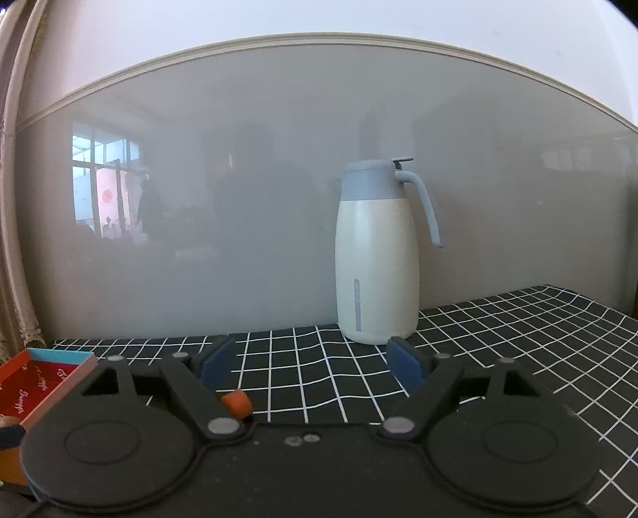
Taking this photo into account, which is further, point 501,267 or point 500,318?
point 501,267

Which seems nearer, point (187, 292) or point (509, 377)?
point (509, 377)

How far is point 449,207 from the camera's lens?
20.55 inches

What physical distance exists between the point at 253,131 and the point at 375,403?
18.02 inches

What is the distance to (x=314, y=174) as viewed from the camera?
1.616 feet

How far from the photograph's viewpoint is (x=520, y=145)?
0.510 m

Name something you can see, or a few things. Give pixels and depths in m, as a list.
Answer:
- white jug (377, 271): 0.397 m

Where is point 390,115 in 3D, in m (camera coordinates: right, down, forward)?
(0.143, -0.290, 0.482)

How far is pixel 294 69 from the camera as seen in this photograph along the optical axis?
451mm

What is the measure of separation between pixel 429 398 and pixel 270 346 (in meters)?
0.406

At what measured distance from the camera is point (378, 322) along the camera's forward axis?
40.9 centimetres

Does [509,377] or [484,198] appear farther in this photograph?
[484,198]

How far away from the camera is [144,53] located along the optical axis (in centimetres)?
41.9

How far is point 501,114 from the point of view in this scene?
0.494m

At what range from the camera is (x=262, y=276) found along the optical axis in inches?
20.30

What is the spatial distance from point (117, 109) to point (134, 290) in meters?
0.369

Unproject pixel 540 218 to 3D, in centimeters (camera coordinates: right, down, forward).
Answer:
(53.8, -12.7, 54.6)

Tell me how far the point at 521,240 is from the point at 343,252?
0.448 metres
